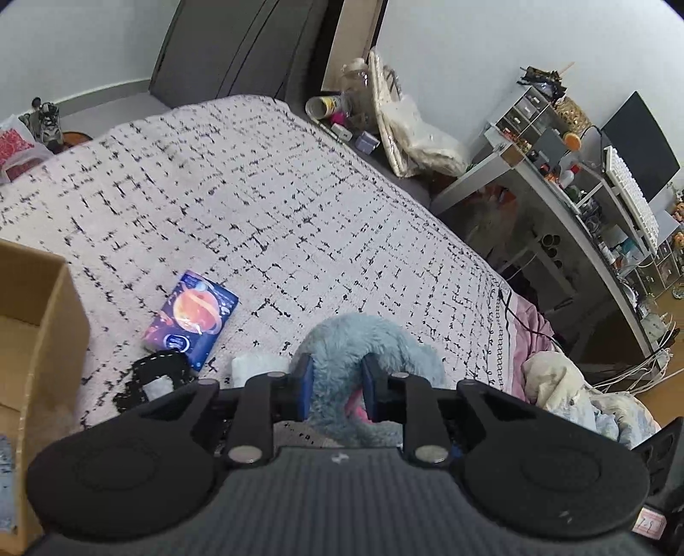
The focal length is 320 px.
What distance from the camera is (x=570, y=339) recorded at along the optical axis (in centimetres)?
108.8

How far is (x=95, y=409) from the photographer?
0.544ft

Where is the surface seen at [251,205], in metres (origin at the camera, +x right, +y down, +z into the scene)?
(-0.104, -0.095, 0.361)

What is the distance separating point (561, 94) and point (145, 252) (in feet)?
3.469

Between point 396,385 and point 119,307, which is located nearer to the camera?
point 396,385

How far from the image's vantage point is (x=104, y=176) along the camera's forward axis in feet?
0.880

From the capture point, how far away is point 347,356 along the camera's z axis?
13.9cm

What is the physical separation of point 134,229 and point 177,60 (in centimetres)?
137.0

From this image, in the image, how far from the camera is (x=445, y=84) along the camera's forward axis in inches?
32.99

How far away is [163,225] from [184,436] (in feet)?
0.926

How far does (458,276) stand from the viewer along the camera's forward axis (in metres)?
0.510

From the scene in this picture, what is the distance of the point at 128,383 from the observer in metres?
0.183

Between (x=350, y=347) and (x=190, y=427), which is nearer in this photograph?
(x=190, y=427)

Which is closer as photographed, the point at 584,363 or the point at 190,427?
the point at 190,427

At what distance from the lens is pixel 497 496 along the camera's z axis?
43 mm

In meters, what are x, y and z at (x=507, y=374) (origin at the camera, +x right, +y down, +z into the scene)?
(0.261, 0.139, 0.432)

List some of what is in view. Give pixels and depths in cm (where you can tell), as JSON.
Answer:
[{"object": "blue plush toy", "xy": [376, 342], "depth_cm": 14.7}, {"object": "bedspread", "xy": [257, 205], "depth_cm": 36.7}, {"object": "cardboard box", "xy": [39, 325]}]

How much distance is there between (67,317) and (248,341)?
154mm
